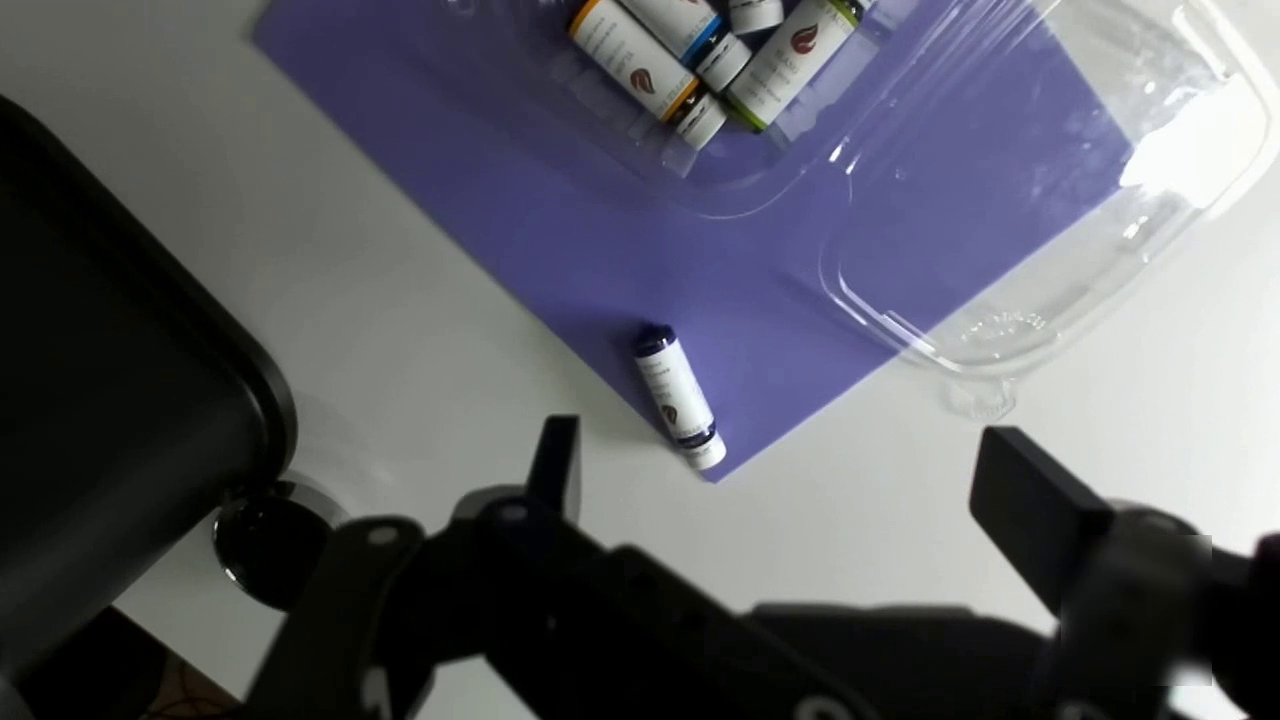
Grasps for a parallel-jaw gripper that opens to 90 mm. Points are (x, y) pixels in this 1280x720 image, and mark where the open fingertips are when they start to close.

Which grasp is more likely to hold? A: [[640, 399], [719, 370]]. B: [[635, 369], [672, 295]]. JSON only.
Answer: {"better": "A", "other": "slips"}

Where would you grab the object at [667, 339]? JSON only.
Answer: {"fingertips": [[645, 405], [722, 377]]}

